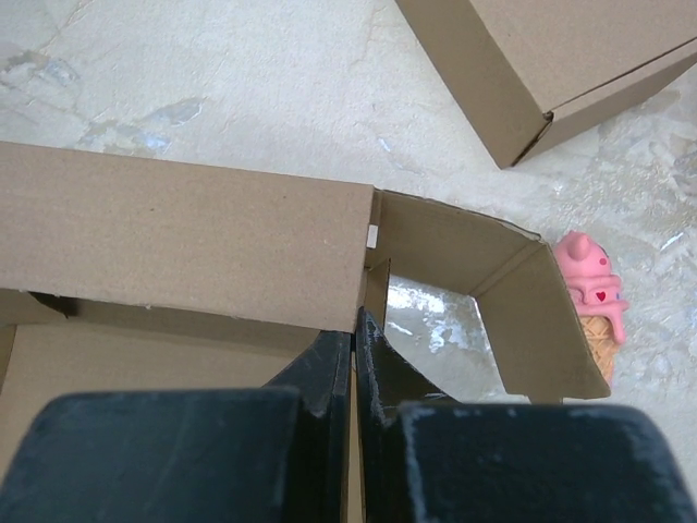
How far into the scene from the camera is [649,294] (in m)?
0.22

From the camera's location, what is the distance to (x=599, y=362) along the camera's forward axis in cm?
18.5

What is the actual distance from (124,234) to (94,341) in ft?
0.36

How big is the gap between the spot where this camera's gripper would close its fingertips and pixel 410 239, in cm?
4.7

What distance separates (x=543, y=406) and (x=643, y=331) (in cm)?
22.4

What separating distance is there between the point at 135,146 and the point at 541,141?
212mm

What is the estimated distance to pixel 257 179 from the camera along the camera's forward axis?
5.24 inches

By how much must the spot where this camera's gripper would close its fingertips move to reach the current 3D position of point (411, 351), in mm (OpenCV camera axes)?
(28, 24, 65)

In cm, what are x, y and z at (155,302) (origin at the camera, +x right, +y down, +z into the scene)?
(-5.7, 1.0, 12.1)

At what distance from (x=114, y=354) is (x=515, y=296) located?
188 mm

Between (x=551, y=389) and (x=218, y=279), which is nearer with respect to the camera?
(x=218, y=279)

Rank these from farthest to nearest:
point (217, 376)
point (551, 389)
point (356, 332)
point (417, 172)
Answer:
point (417, 172)
point (217, 376)
point (551, 389)
point (356, 332)

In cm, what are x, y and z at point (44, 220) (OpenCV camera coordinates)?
(-9.5, -1.4, 12.8)

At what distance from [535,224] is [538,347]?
7.8cm

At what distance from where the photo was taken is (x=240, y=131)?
23.6 cm

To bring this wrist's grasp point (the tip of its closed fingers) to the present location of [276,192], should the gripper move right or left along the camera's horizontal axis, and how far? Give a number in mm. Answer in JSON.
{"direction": "left", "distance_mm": 24}

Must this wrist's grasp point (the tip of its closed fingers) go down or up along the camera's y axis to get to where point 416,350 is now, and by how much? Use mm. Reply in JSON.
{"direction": "down", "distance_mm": 23}

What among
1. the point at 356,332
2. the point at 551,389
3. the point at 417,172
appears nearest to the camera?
the point at 356,332

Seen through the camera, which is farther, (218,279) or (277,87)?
(277,87)

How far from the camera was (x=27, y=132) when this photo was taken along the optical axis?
23.8 cm

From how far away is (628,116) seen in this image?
234 millimetres

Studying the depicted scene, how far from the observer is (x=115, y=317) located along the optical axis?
20.7 centimetres

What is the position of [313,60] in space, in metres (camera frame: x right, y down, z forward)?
(-0.025, -0.118, 0.243)

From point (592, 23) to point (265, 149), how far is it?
167 mm

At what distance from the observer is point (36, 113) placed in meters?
0.24

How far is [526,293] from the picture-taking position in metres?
0.17
